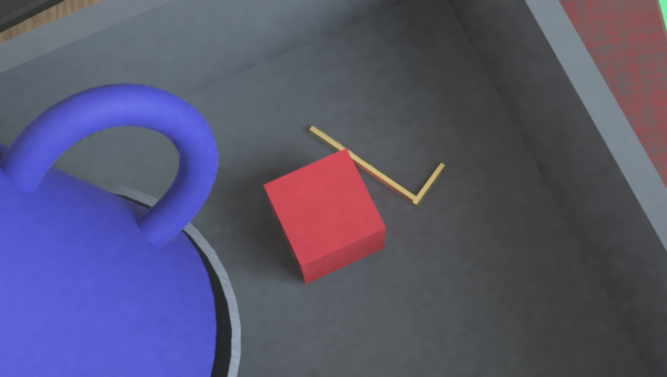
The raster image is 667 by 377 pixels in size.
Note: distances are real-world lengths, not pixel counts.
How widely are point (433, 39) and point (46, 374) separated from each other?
0.692ft

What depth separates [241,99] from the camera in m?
0.39

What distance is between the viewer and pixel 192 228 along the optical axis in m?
0.34

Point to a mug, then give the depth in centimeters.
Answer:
(104,249), 25.6 centimeters

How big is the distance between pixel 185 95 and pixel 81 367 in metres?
0.16

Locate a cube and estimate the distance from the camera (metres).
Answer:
[326, 215], 0.343 metres

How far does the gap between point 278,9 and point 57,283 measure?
15.1 cm

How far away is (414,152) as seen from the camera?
1.247 feet

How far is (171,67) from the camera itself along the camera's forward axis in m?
0.36

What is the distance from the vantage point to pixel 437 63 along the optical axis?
0.39m

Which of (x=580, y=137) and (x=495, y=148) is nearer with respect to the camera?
(x=580, y=137)

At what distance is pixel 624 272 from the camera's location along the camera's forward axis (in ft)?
1.10

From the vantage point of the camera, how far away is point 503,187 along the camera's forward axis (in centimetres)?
37.6

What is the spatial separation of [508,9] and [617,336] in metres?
0.12

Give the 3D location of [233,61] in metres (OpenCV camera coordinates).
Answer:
(-0.036, -0.046, 0.379)

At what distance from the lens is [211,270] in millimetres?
343

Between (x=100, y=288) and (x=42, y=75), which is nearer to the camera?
(x=100, y=288)

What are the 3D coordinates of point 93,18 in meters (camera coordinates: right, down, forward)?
(-0.073, -0.052, 0.319)

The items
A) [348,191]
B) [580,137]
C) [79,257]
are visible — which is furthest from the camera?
[348,191]
